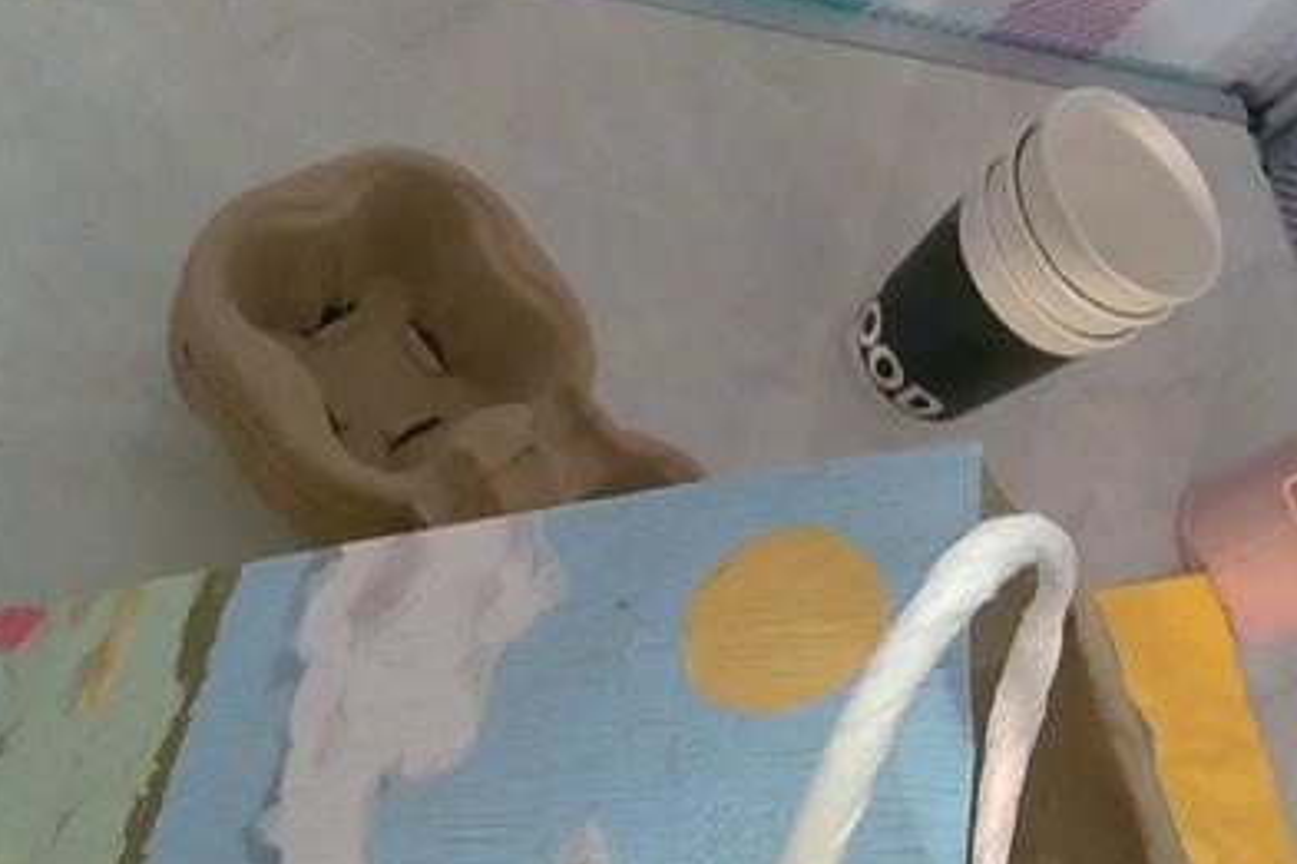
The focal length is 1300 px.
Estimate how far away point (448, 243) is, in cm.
40.2
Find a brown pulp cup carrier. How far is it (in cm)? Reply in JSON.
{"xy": [378, 339], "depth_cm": 41.4}
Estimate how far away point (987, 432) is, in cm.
59.9
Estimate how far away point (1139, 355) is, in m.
0.678
